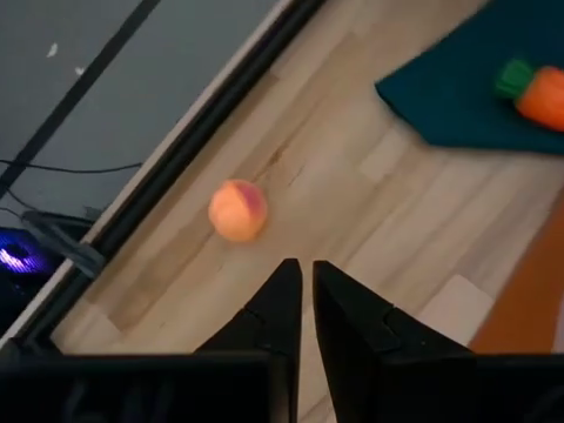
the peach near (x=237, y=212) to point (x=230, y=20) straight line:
124.6 cm.
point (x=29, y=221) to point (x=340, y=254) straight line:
29.5 cm.
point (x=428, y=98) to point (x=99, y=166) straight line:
130.6 cm.
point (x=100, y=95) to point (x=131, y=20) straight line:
31.6 cm.
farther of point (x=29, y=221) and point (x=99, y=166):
Point (x=99, y=166).
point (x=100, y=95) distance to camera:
142.1 cm.
